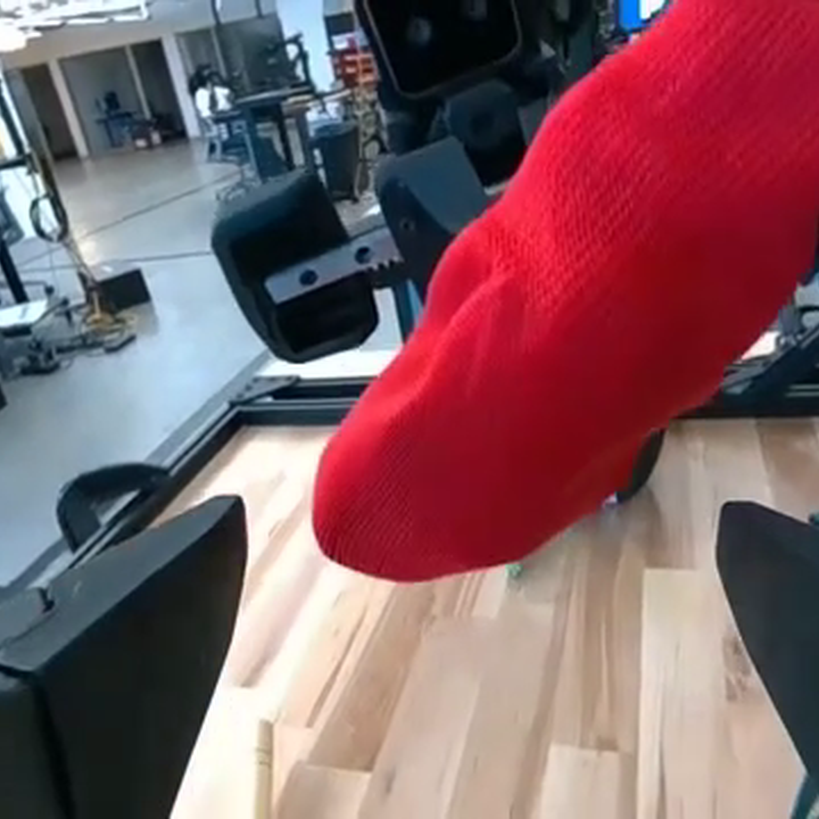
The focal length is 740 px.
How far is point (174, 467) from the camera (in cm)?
69.5
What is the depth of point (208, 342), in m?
3.935
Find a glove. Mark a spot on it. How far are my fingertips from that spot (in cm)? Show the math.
Where the fingertips would meet: at (487, 544), depth ≈ 11.0 cm
Glove: at (599, 296), depth ≈ 12.0 cm
Forward = object depth − fingertip depth = 12.0 − 11.0 = 1.0 cm
Right of the fingertips ≈ 1.9 cm
Down from the fingertips ≈ -3.8 cm
Distance = √(forward² + right² + down²) = √(1.0² + 1.9² + (-3.8)²) = 4.4 cm
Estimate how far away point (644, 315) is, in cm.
12.0
